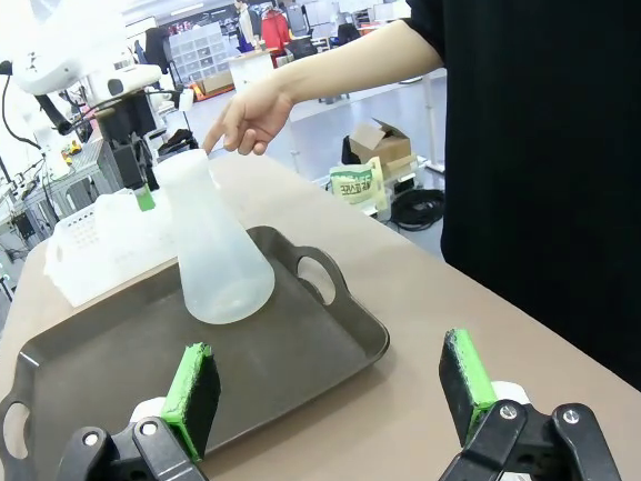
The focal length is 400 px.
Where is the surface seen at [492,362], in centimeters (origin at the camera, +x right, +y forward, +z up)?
(14.0, 29.6, -9.9)

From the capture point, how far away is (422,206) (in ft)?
7.304

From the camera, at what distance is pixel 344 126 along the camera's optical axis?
3988 millimetres

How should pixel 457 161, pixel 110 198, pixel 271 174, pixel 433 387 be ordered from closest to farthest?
1. pixel 433 387
2. pixel 457 161
3. pixel 110 198
4. pixel 271 174

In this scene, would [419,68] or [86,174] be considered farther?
[86,174]

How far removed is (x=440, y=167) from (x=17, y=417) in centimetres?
262.6

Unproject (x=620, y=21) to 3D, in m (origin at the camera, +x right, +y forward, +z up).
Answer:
(0.219, 0.202, 0.163)

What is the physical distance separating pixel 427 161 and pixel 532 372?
97.87 inches

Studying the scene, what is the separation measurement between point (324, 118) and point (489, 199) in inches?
166.44

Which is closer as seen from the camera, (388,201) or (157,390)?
(157,390)

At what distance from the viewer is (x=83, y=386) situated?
0.369 metres

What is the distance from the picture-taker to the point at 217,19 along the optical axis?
543.0 cm

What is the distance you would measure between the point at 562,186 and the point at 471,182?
0.392 feet

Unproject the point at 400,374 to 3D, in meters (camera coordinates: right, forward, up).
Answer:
(0.065, 0.312, -0.110)

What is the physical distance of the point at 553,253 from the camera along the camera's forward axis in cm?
33.9

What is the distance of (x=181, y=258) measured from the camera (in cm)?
38.3

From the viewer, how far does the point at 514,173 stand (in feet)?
1.137

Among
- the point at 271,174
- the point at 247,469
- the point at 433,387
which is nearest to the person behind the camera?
the point at 247,469

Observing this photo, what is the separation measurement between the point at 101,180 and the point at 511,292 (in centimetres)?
233.9

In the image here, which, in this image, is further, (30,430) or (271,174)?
(271,174)

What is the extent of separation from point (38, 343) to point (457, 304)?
0.503 m

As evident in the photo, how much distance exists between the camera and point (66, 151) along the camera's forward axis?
86.72 inches

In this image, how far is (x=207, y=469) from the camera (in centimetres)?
26.9
